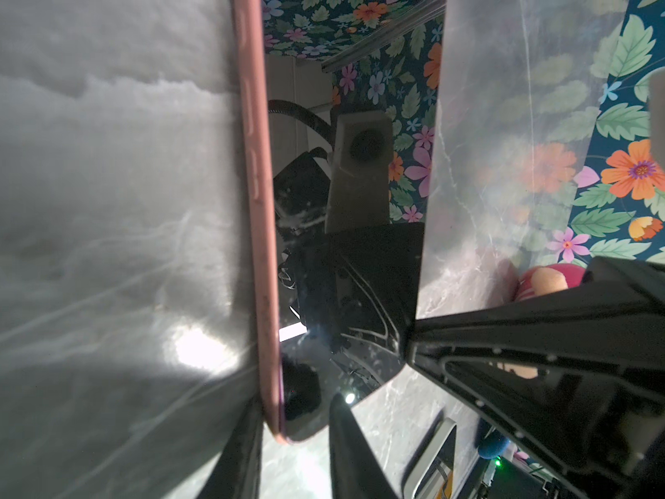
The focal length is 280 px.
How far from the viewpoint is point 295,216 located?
85 millimetres

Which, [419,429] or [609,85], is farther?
[609,85]

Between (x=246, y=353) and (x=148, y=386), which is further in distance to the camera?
(x=246, y=353)

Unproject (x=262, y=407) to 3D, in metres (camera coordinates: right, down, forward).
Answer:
(-0.024, 0.049, 0.089)

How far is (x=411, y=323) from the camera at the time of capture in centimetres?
12.7

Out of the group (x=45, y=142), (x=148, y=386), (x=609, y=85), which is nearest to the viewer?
(x=45, y=142)

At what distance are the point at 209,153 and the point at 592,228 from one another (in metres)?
0.720

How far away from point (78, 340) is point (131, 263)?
1.8cm

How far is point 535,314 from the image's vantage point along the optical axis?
4.21 inches

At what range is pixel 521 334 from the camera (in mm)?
103

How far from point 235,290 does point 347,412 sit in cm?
4.6

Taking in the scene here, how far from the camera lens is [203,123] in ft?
0.207

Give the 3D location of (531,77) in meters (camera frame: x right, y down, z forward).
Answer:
(0.146, -0.119, 0.228)

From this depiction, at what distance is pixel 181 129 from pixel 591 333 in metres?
0.129

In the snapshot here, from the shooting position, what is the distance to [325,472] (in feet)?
0.453

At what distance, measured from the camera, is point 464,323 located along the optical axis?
11.6 centimetres

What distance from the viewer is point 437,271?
180mm
